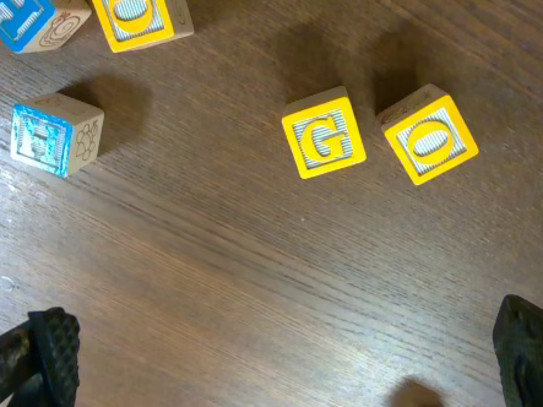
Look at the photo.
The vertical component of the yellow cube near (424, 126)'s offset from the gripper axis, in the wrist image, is 0.8 in up.
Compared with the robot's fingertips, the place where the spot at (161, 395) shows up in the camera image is lower.
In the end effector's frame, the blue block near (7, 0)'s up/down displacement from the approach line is 2.7 in up.
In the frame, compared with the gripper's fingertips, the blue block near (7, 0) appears higher.
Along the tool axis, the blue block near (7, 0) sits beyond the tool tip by 4.5 in.
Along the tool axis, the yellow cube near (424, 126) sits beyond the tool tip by 3.6 in.
